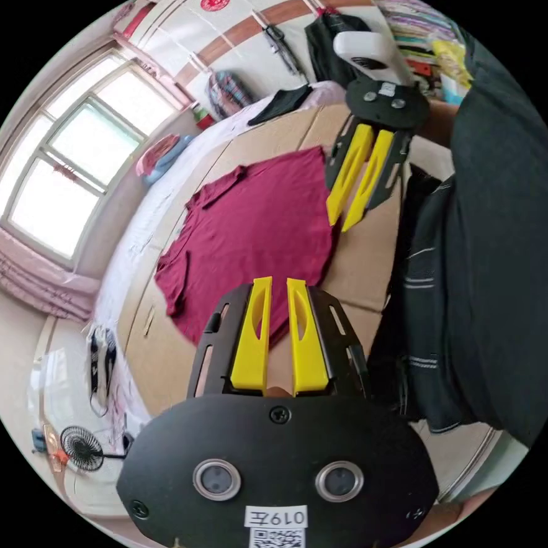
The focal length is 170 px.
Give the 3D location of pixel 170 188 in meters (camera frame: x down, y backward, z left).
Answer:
(-0.796, -1.356, 0.964)

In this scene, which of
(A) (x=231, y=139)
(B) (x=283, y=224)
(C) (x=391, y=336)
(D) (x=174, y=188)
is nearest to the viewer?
(C) (x=391, y=336)

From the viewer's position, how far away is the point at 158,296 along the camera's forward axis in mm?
638

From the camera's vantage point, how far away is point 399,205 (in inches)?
11.62

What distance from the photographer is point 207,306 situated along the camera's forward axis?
0.440 metres

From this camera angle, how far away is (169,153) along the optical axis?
5.995ft

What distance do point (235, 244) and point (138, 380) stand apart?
0.729m

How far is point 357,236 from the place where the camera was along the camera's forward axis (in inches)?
12.67

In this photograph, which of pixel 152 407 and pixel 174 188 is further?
pixel 174 188

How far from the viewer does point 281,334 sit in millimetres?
318

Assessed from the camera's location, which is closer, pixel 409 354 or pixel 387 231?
pixel 409 354

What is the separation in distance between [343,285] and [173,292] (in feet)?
1.757

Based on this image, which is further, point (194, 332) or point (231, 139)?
point (231, 139)

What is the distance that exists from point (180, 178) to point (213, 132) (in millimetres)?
775

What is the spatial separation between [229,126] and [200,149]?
384 millimetres

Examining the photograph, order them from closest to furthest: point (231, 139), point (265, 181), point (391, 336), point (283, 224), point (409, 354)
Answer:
point (409, 354)
point (391, 336)
point (283, 224)
point (265, 181)
point (231, 139)

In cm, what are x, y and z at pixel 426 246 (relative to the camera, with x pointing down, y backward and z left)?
(-5.2, -24.1, -27.5)

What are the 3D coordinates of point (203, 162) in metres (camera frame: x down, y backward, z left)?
(-0.802, -1.052, 0.502)

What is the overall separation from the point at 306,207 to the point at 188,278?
16.75 inches

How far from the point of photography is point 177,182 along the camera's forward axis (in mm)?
1310

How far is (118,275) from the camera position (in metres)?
1.342

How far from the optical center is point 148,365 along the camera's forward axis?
52.0 centimetres

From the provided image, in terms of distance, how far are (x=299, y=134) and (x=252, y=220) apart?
426 mm
